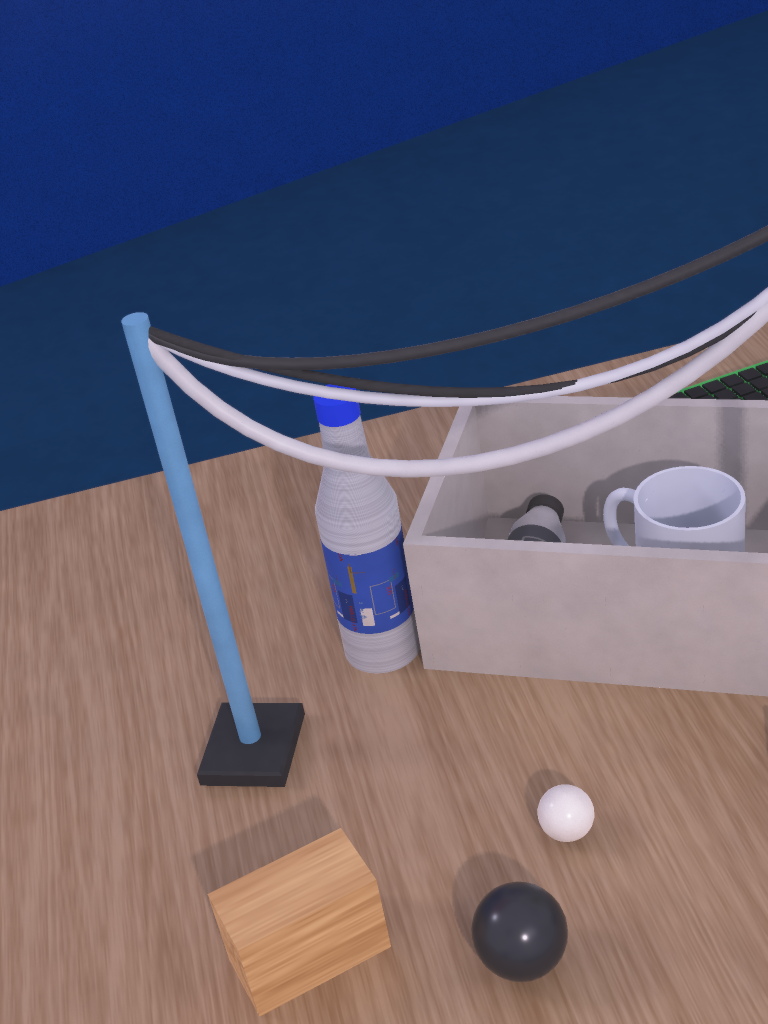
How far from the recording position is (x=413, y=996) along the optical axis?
0.832m

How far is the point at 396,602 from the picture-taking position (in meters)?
1.033

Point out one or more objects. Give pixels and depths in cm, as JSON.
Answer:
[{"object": "block", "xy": [300, 920], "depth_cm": 81.2}, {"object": "bottle", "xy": [363, 550], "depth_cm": 99.7}]

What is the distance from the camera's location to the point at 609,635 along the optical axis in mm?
994

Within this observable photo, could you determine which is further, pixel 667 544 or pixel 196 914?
pixel 667 544

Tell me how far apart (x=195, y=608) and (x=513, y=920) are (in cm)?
45.5

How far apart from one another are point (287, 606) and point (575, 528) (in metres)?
0.249

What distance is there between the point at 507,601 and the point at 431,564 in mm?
60

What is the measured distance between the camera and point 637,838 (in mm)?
904

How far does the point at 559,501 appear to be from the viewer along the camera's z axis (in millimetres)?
1152

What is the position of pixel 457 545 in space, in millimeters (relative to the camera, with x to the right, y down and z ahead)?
(52, 23, 983)

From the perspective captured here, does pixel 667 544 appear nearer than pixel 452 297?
Yes

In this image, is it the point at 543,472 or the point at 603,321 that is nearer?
the point at 543,472

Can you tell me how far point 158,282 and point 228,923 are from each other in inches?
113.19

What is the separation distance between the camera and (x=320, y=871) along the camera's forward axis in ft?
2.747

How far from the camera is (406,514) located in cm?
122.7

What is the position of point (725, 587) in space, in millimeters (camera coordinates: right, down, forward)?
(229, 51, 941)

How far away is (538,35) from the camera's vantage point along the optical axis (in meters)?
4.137
